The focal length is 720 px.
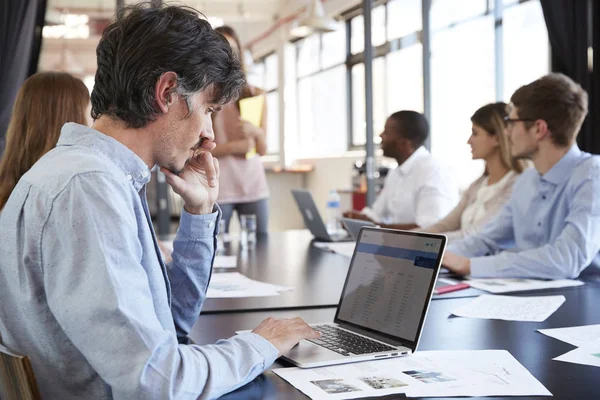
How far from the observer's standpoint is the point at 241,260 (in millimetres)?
2793

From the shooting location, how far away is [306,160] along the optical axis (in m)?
10.1

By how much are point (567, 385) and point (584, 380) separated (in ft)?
0.16

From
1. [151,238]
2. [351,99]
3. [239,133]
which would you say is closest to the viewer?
[151,238]

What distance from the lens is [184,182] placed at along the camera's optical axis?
57.2 inches

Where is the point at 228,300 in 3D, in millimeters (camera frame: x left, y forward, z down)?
(192, 1925, 270)

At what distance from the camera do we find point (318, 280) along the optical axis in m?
2.23

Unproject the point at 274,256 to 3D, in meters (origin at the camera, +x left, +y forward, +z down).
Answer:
(0.10, 2.88, 0.23)

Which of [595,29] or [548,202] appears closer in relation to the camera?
[548,202]

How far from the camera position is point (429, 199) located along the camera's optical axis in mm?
3988

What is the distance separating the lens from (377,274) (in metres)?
1.45

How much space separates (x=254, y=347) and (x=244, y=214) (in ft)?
8.46

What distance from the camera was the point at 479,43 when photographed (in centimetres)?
624

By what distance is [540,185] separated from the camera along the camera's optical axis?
2578 mm

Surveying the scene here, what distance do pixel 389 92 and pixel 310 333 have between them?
7.03 m

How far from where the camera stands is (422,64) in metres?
6.15

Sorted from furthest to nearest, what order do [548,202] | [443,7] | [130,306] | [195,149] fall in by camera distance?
1. [443,7]
2. [548,202]
3. [195,149]
4. [130,306]

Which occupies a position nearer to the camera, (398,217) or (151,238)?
(151,238)

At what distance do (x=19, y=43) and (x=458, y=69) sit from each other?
3919 millimetres

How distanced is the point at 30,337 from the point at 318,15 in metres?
5.70

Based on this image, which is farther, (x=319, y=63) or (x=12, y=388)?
(x=319, y=63)

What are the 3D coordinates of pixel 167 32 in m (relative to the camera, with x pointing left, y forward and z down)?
(0.21, 1.13, -0.26)

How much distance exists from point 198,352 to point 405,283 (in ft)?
1.63
